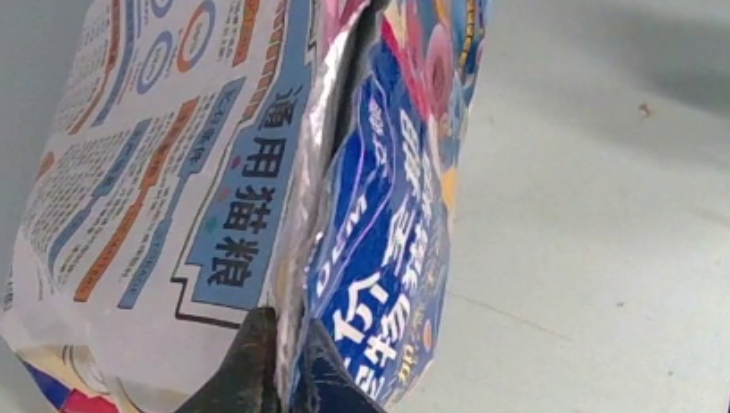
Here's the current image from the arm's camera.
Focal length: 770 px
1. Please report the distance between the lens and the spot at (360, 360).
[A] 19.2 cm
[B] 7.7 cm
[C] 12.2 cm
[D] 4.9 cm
[A] 19.2 cm
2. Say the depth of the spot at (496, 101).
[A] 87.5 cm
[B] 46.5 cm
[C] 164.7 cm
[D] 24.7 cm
[B] 46.5 cm
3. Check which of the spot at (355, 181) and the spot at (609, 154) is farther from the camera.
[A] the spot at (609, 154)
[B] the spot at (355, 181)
[A] the spot at (609, 154)
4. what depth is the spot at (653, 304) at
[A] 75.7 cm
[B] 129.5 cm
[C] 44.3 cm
[C] 44.3 cm
